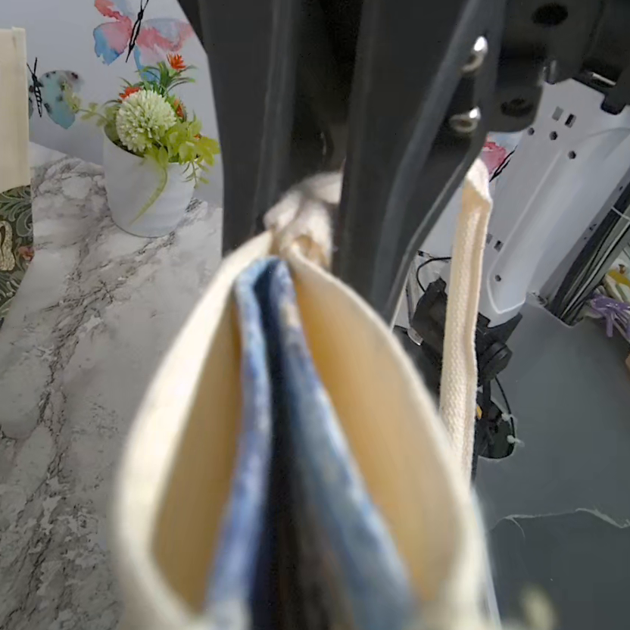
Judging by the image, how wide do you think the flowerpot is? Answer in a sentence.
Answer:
It measures about 101 millimeters.
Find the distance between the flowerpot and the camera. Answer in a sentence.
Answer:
It's about 615 millimeters away.
